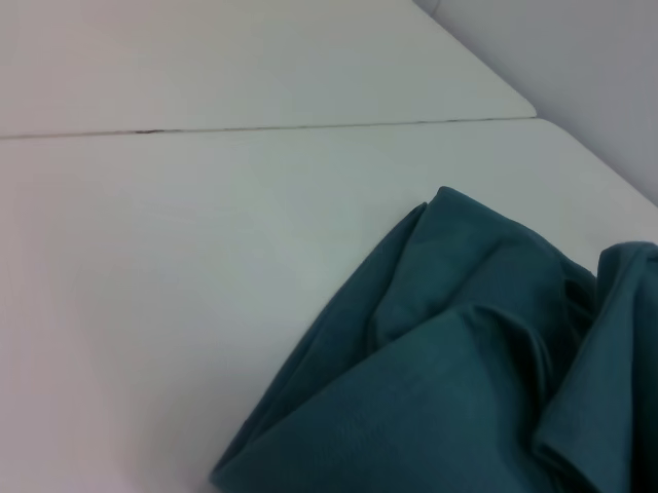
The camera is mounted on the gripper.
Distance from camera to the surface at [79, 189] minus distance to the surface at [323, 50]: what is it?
-244 mm.
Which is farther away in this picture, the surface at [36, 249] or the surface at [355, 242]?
I'd go with the surface at [355, 242].
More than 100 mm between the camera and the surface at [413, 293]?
Yes.
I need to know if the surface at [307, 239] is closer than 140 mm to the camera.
No.
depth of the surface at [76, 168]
It's 293 mm away.
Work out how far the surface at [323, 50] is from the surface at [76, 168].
roughly 292 mm
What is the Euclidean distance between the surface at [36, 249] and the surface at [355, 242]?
~162 mm
